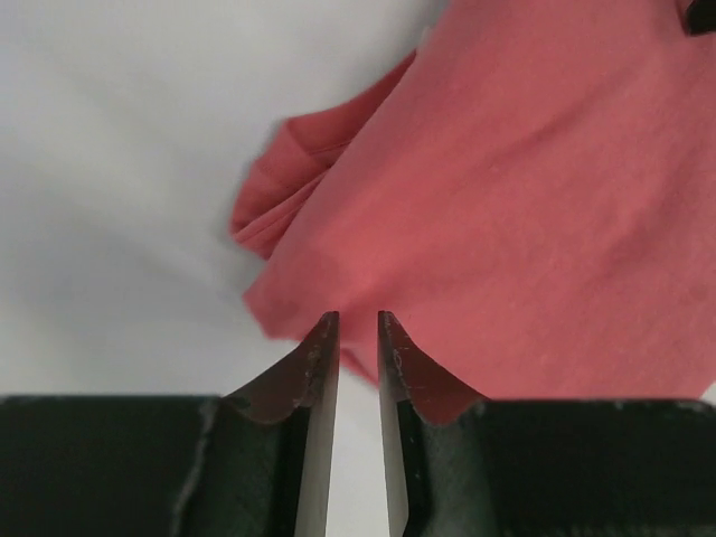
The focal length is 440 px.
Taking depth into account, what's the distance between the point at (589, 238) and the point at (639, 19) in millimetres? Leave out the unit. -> 96
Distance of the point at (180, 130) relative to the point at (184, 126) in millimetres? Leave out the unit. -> 2
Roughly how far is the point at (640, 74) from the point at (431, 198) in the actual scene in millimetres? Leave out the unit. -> 112
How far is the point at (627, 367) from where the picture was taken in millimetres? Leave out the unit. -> 213
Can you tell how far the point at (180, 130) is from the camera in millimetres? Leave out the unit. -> 190
